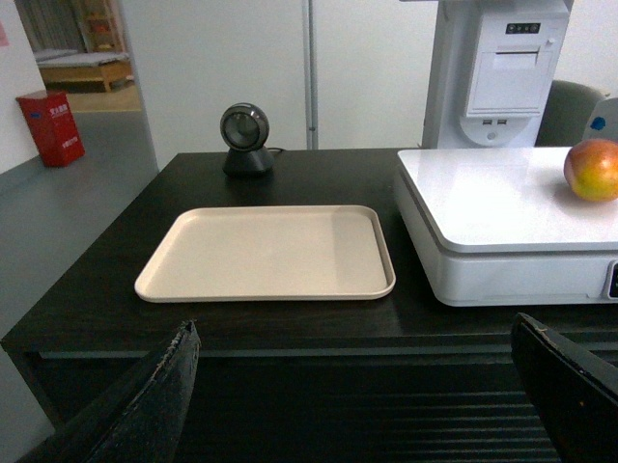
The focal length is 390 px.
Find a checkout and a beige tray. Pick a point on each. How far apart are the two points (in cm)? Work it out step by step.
Checkout: at (291, 333), depth ≈ 39.3 cm
Beige tray: at (266, 253), depth ≈ 51.5 cm
Gap in the image plane ≈ 8.8 cm
Depth gap = 51.5 - 39.3 = 12.2 cm
Straight-line distance = √(gap in the image plane² + depth gap²) = √(8.8² + 12.2²) = 15.0 cm
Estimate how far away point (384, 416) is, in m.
0.417
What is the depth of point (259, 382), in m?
0.401
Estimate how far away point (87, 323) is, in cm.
41.1
